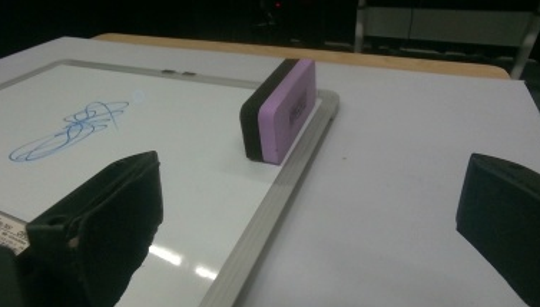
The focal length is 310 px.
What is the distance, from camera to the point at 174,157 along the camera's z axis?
0.273 m

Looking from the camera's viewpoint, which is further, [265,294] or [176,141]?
[176,141]

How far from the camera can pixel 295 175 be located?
239 mm

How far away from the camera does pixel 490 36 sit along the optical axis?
1402mm

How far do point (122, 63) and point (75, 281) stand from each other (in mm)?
503

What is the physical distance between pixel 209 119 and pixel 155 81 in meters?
0.137

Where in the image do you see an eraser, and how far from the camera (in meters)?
[278, 111], 0.231 meters

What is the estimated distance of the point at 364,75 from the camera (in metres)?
0.391

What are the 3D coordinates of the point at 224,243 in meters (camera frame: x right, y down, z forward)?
(-0.029, 0.056, 0.198)

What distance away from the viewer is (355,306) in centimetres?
16.6

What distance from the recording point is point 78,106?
14.30 inches

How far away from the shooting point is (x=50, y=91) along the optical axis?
1.335ft

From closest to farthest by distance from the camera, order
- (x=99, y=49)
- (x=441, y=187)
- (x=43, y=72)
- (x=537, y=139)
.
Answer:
(x=441, y=187)
(x=537, y=139)
(x=43, y=72)
(x=99, y=49)

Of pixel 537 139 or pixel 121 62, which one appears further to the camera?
pixel 121 62

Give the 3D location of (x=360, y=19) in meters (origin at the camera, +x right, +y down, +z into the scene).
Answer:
(0.472, -0.701, 1.600)

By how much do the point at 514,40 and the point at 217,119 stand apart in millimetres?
1646

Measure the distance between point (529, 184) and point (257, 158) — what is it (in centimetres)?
19.8

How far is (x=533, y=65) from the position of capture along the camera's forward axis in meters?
1.713
